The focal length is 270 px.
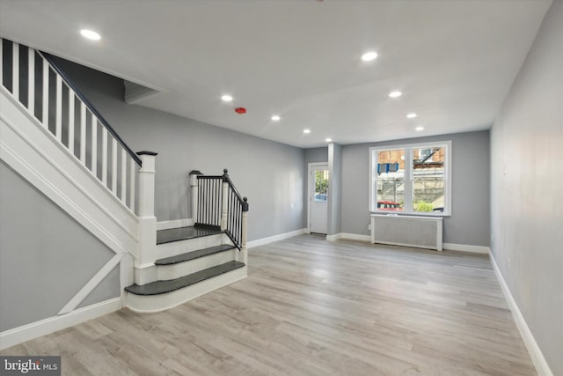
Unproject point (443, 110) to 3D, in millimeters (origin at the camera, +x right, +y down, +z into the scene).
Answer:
(2548, -1215, 4207)

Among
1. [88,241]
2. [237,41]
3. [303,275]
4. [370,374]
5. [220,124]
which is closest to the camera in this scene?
[370,374]

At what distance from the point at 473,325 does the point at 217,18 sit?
12.0 ft

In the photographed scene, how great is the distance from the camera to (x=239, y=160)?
5844mm

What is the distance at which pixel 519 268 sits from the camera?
2.71 meters

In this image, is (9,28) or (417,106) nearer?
(9,28)

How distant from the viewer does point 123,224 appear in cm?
304

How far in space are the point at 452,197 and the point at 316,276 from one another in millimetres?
3967

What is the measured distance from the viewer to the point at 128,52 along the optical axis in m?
2.54

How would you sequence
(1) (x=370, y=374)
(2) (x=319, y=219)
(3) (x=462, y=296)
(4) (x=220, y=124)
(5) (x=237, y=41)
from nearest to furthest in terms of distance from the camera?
1. (1) (x=370, y=374)
2. (5) (x=237, y=41)
3. (3) (x=462, y=296)
4. (4) (x=220, y=124)
5. (2) (x=319, y=219)

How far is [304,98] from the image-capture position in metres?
3.73

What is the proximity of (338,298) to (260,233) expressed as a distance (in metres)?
3.29

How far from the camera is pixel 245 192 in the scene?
6.00 metres

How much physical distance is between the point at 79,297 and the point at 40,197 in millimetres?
1059

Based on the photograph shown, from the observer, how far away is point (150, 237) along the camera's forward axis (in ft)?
10.5

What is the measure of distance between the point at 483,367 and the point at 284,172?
5.67 metres

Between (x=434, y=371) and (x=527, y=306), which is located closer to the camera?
(x=434, y=371)

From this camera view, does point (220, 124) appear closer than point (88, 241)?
No

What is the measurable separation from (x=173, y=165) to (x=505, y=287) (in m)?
5.08

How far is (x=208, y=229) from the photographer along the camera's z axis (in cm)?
441

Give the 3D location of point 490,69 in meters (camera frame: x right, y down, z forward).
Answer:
(2.17, -1.23, 2.79)

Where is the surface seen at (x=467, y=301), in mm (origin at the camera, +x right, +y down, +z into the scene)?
(2275, 1388, 3277)

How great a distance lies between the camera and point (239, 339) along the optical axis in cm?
243
